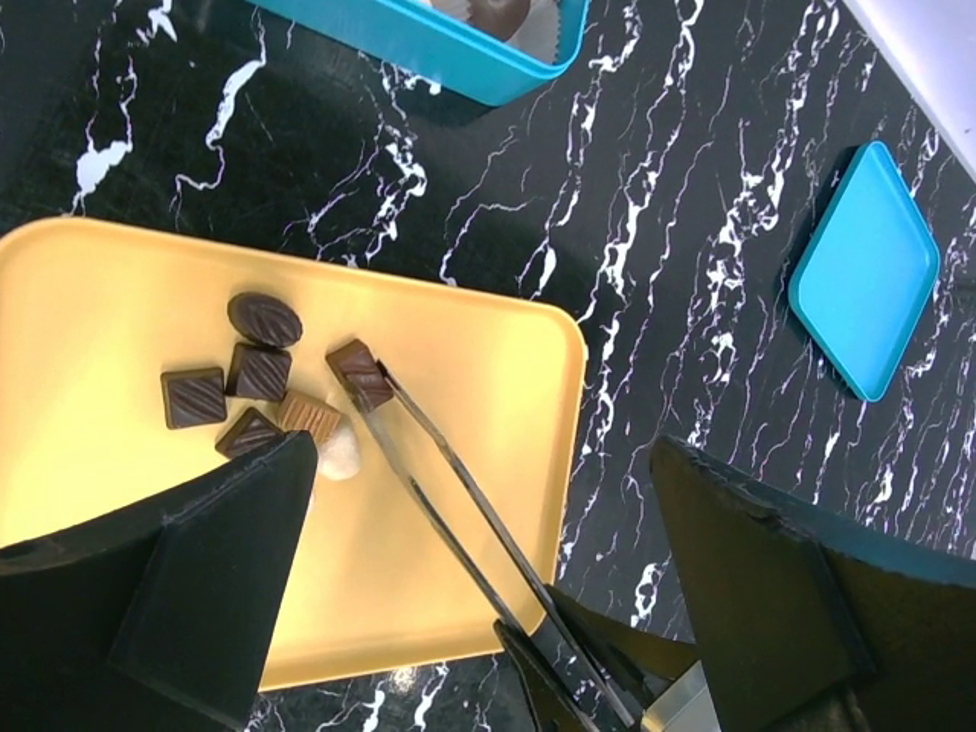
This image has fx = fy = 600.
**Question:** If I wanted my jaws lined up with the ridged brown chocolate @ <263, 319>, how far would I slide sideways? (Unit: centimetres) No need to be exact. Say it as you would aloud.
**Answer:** Left: eleven centimetres

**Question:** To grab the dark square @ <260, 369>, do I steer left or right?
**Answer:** Left

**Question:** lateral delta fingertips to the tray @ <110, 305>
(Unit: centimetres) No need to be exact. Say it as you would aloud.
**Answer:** Left: seventeen centimetres

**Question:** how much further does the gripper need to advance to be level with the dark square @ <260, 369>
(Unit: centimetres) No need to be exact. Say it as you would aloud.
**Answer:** Ten centimetres

